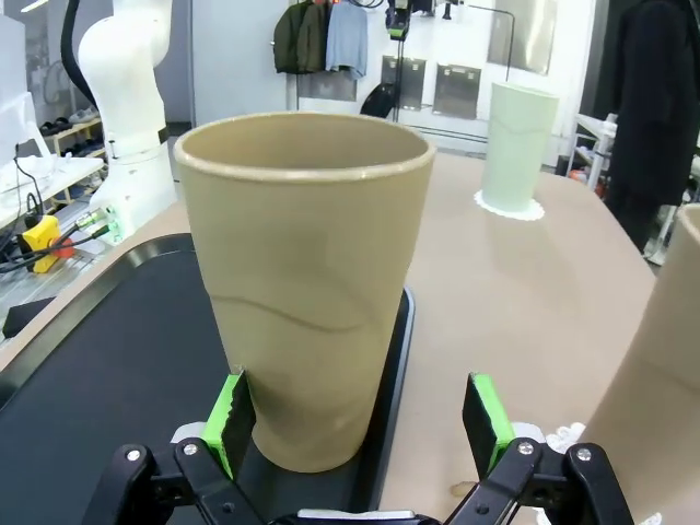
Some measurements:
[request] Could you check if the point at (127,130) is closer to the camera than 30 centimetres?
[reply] no
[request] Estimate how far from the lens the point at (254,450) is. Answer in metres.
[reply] 0.193 metres
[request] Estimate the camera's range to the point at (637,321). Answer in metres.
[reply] 0.299 metres
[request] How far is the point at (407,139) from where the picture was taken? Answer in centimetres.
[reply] 13.4 centimetres
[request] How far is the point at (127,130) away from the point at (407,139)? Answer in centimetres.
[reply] 56.9 centimetres
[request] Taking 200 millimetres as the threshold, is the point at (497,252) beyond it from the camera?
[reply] yes
